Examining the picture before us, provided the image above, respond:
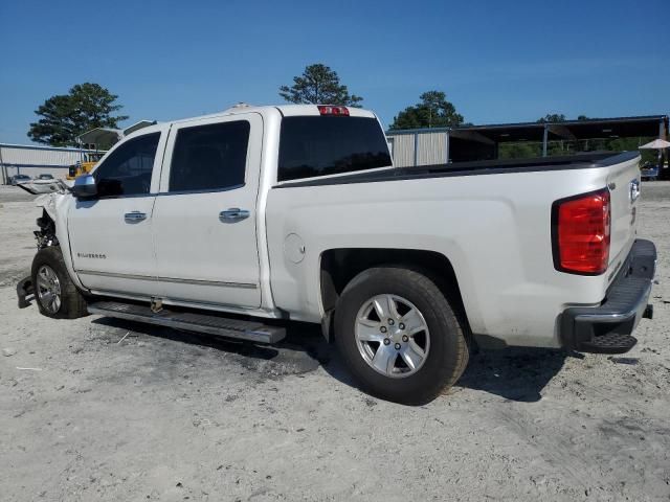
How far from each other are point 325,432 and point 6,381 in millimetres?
2538

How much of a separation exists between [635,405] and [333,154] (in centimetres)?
277

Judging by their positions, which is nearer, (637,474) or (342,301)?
(637,474)

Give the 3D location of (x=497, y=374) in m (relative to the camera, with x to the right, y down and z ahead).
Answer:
(1.15, 0.88, 3.85)

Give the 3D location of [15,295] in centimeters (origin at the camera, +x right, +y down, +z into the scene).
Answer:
(-396, 55, 674)

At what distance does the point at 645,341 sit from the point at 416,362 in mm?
2235

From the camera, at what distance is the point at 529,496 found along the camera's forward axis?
245cm

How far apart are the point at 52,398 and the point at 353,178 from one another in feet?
8.36

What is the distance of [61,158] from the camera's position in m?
57.6

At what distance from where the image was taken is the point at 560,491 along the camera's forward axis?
2484 millimetres

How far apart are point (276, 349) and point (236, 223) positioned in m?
1.25

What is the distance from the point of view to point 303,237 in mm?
3543

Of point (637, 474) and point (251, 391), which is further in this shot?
point (251, 391)

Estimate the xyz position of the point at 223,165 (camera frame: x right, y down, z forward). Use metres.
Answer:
(-0.83, -0.64, 4.07)

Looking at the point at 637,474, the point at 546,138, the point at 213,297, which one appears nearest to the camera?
the point at 637,474

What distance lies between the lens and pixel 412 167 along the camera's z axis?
500cm

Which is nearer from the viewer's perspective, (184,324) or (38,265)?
(184,324)

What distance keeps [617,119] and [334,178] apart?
29342 mm

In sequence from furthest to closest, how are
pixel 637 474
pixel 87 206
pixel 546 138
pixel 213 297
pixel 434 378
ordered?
pixel 546 138
pixel 87 206
pixel 213 297
pixel 434 378
pixel 637 474

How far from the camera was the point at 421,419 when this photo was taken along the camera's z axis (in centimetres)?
321

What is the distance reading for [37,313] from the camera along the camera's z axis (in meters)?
5.87

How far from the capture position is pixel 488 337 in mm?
3053

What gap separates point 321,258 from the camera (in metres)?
3.56
